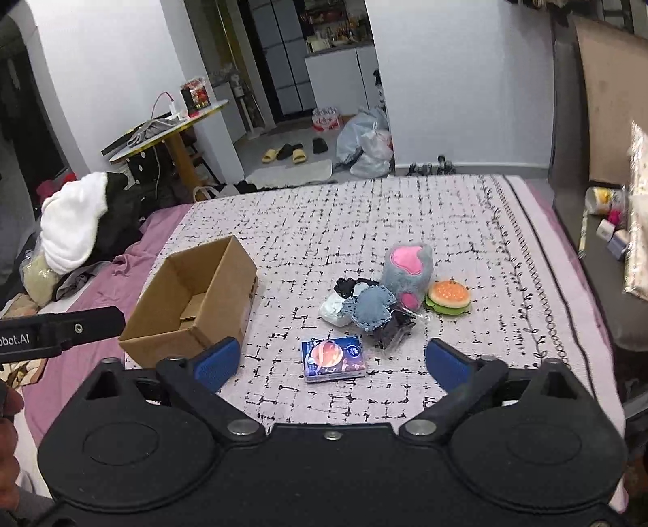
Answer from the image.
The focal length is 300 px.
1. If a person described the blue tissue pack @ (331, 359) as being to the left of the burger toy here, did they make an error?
no
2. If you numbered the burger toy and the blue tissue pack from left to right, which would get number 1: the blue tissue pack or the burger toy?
the blue tissue pack
